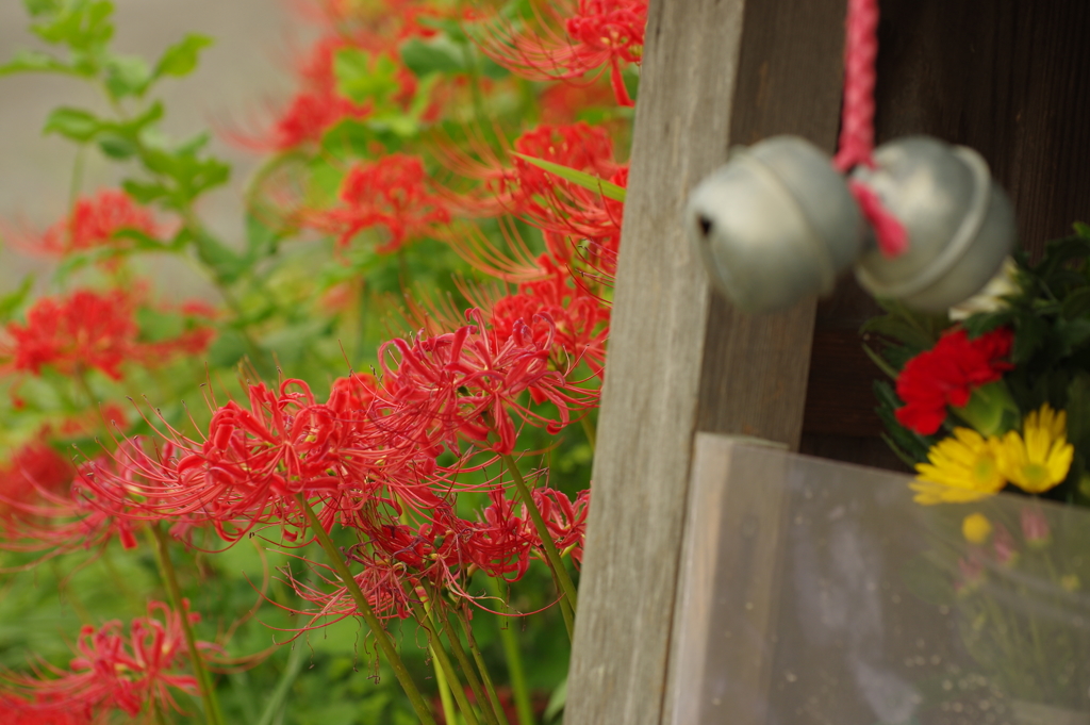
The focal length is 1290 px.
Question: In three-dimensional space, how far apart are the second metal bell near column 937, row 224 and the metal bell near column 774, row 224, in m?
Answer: About 0.059 m.

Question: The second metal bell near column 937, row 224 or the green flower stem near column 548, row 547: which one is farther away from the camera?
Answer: The green flower stem.

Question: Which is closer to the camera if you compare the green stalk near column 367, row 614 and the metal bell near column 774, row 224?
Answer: The metal bell.

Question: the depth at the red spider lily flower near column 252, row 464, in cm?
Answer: About 66.0 cm.

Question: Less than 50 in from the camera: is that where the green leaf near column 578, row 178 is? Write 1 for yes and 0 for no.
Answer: 1

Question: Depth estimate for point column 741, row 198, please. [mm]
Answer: About 469 mm.

